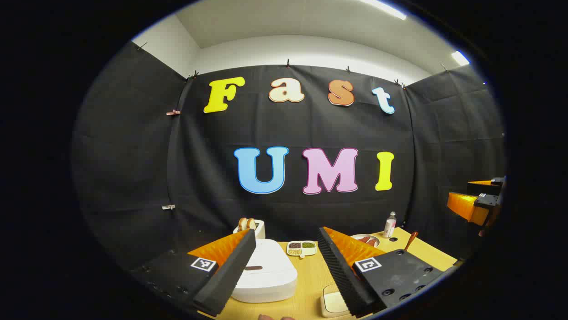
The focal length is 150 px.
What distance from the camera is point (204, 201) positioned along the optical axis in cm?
83.6

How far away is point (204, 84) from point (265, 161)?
860 mm

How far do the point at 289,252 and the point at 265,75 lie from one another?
1285 millimetres

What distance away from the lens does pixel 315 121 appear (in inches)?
34.19

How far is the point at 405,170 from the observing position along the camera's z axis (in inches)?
30.25

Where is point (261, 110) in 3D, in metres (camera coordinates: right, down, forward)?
(-0.146, -0.358, 0.878)

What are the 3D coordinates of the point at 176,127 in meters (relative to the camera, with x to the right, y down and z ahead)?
(-0.799, -0.284, 0.845)

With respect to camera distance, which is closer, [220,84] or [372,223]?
[372,223]

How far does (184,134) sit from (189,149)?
0.456 ft

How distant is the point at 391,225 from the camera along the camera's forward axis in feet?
2.012

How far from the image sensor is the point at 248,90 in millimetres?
889

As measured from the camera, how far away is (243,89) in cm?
88.9

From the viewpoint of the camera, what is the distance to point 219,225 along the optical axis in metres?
0.828

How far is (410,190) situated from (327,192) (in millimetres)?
672

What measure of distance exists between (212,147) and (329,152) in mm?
736

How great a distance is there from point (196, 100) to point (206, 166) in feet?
1.898

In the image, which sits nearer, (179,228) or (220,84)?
(179,228)

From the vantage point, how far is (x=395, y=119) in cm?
78.6

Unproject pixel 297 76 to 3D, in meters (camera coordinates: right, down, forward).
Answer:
(0.093, -0.692, 0.901)

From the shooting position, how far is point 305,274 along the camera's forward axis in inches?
16.62
